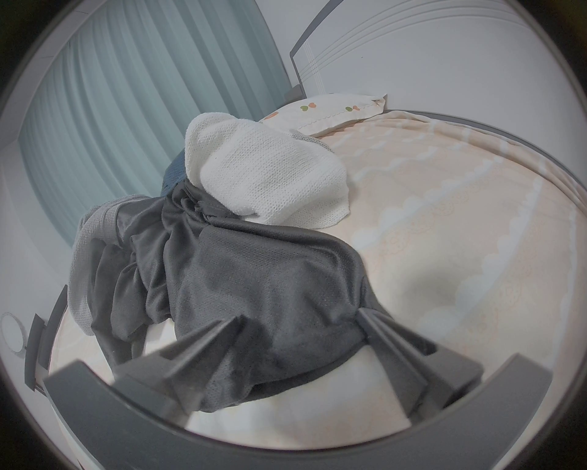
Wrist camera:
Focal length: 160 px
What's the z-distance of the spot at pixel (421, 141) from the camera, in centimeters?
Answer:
~18.1 cm
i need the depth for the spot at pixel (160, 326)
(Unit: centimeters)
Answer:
~11.0 cm
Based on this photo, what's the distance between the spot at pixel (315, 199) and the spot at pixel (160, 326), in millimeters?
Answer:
~184 mm
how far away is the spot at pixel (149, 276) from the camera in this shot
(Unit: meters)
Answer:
~0.114 m
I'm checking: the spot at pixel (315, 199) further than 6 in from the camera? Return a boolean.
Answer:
False
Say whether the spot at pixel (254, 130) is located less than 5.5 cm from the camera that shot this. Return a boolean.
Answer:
False
